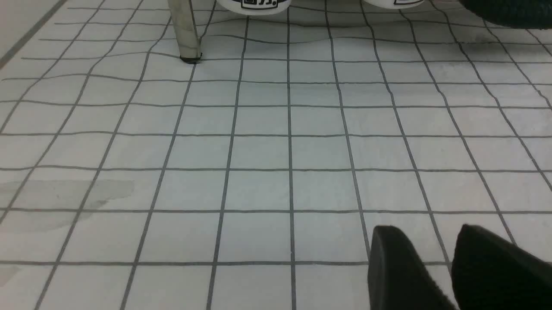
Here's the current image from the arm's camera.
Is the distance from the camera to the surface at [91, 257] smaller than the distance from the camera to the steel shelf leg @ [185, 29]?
Yep
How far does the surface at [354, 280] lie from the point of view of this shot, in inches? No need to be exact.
9 in
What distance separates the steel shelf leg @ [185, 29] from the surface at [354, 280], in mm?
280 mm
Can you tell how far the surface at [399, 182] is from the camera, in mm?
288 mm
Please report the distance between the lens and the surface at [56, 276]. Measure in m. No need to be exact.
0.23 m
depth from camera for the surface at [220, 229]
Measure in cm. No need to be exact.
26 cm
